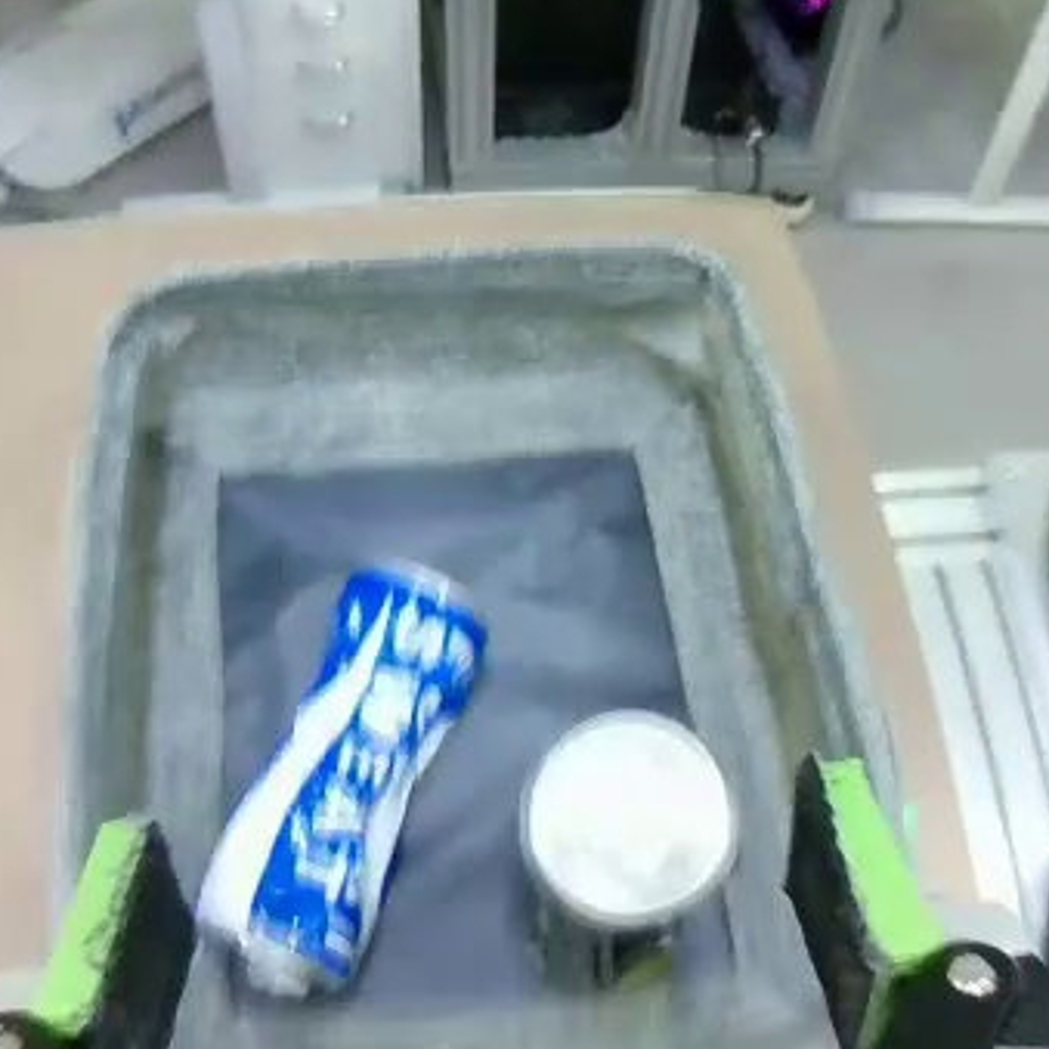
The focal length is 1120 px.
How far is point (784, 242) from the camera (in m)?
0.51
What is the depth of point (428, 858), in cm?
35.2
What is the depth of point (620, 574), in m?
0.41
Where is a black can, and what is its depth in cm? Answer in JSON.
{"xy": [626, 827], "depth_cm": 25.1}
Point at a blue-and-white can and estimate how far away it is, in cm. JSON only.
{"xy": [351, 778], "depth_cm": 31.7}
